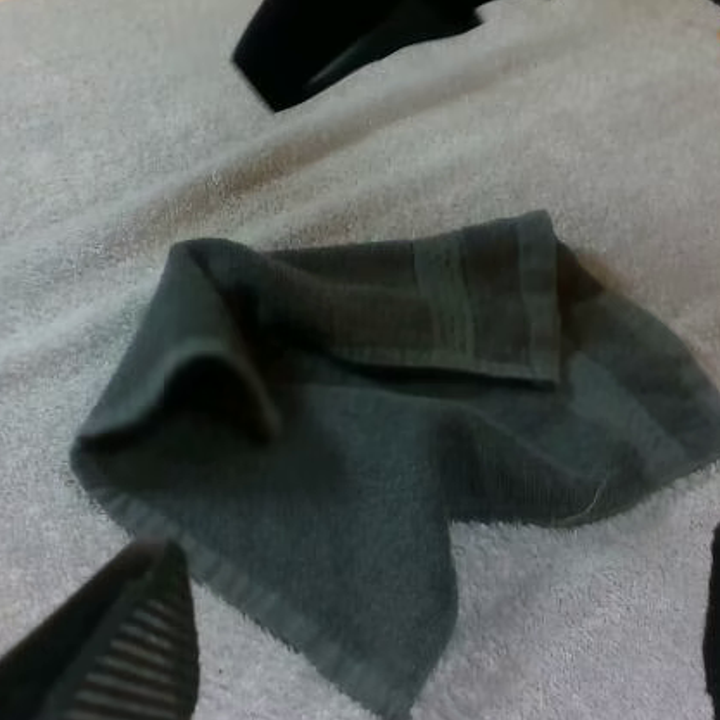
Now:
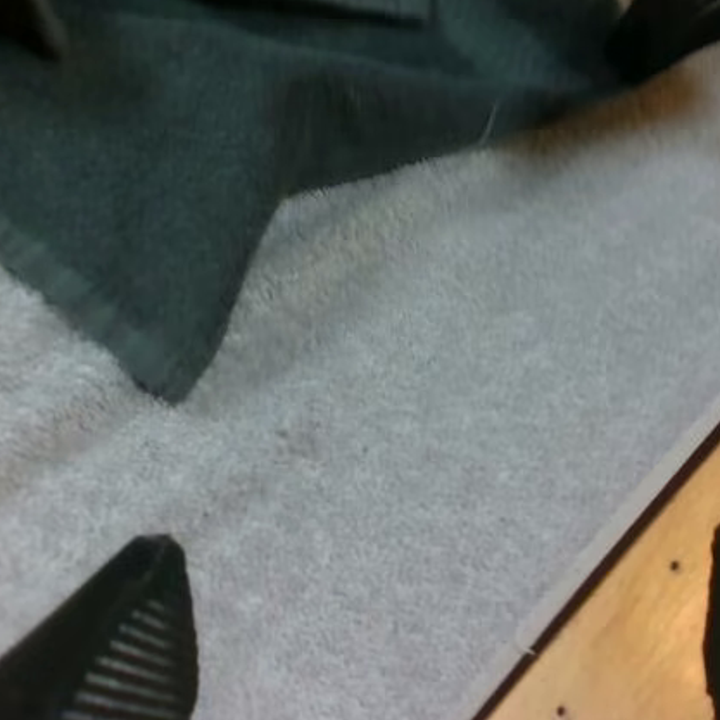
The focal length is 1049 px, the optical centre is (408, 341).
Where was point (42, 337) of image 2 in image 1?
[305, 688]
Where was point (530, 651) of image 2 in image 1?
out of view
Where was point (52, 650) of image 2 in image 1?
on the gripper
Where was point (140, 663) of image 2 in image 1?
on the gripper
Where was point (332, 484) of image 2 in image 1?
out of view
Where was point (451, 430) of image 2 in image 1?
out of view
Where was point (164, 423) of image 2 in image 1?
out of view
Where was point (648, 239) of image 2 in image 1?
out of view
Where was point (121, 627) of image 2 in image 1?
on the gripper
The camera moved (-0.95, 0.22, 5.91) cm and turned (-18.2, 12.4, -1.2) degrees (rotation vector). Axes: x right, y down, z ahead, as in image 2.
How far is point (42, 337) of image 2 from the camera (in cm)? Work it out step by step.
Match in image 1: (305, 688)
Lens distortion: small
With the camera's turn undone = (305, 688) rotated by (18.2, -12.4, 1.2) degrees = (73, 345)
Disparity in x = 73 − 42 = 31 px
Pixels from centre = 73 − 408 = -335 px
Depth = (focal length × move right − pixels from centre × move ahead) / disparity = (1049 × (-0.95) − (-335) × 5.91) / 31 = (-996.55 − (-1979.85)) / 31 = 983.3 / 31 = 31.7 cm
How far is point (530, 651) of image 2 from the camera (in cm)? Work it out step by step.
Match in image 1: out of view, so can't triangulate
Estimated depth ≈ 33.3 cm
